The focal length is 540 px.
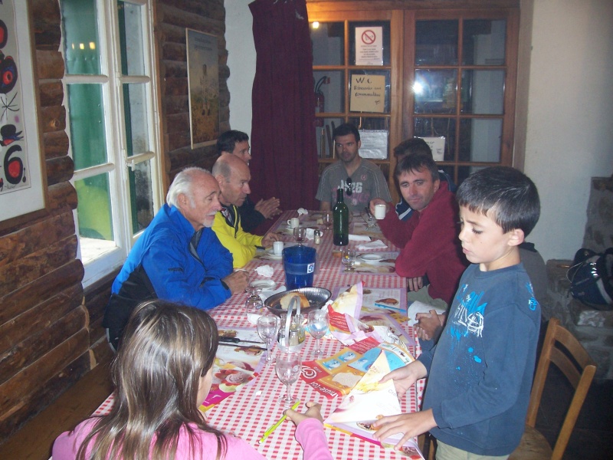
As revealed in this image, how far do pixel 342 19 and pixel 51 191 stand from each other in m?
3.24

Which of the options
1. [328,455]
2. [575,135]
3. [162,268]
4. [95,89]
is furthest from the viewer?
[575,135]

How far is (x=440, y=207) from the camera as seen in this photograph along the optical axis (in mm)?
2633

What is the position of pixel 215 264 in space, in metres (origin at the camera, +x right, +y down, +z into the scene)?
(-0.46, 0.18, 2.72)

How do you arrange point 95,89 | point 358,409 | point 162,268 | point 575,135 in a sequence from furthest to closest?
1. point 575,135
2. point 95,89
3. point 162,268
4. point 358,409

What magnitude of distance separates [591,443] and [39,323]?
110 inches

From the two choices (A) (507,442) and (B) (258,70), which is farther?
(B) (258,70)

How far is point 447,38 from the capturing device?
4773mm

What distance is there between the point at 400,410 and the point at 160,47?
9.90ft

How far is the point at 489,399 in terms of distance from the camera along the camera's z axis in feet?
4.53

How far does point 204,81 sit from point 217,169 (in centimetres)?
137

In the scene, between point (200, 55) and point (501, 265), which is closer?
point (501, 265)

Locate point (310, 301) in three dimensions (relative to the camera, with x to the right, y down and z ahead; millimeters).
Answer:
(18, 306, 2305)

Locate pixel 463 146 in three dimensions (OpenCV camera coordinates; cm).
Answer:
(144, -76, 495)

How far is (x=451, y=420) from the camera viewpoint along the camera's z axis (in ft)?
4.68

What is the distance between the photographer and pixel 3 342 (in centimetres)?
224

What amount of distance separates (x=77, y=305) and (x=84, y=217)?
548 millimetres

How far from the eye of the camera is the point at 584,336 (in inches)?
138

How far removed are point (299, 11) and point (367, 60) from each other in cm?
73

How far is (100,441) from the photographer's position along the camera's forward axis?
1.12m

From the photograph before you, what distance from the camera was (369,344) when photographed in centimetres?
197

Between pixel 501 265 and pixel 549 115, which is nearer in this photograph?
pixel 501 265

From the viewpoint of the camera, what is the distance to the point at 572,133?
4449mm
